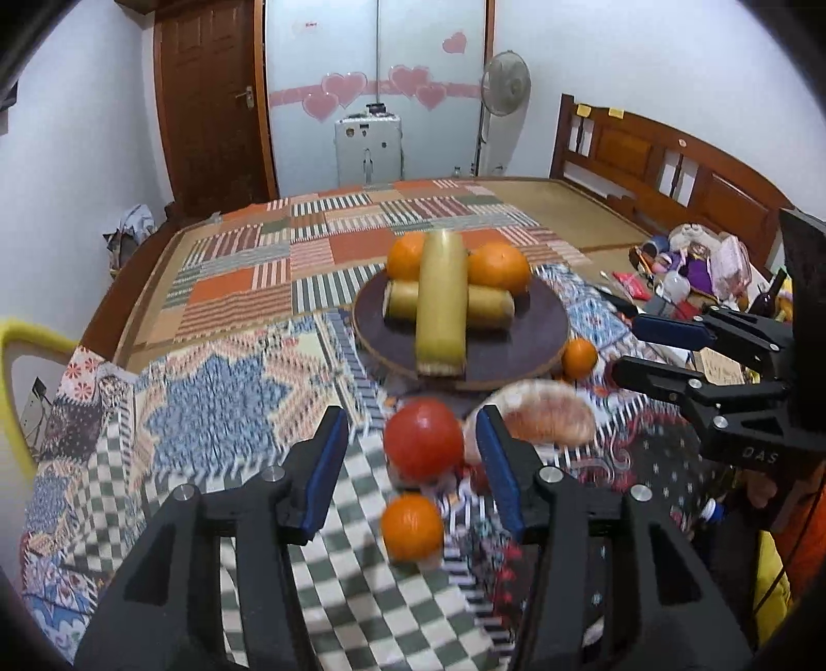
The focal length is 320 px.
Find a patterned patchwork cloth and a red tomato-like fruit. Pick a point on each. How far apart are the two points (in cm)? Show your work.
Patterned patchwork cloth: pixel (216, 411), depth ~ 22.2 cm
Red tomato-like fruit: pixel (423, 436), depth ~ 16.2 cm
Difference across the image ~ 16.9 cm
Depth difference = 22.2 - 16.2 = 6.0 cm
Total distance = sqrt(difference across the image**2 + depth difference**2) = sqrt(16.9**2 + 6.0**2) = 17.9 cm
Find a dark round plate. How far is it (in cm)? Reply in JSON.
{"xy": [526, 350], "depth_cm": 25.5}
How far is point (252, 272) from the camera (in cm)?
72.2
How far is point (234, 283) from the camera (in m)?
0.688
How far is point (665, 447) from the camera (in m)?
0.186
